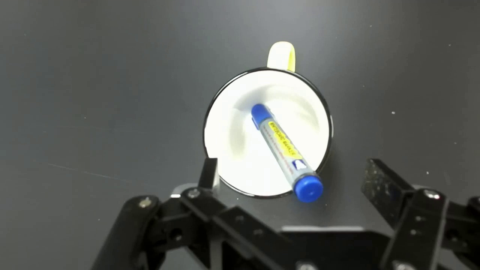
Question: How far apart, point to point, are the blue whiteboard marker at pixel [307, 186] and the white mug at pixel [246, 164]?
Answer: The vector from the blue whiteboard marker at pixel [307, 186] to the white mug at pixel [246, 164] has a length of 5.4cm.

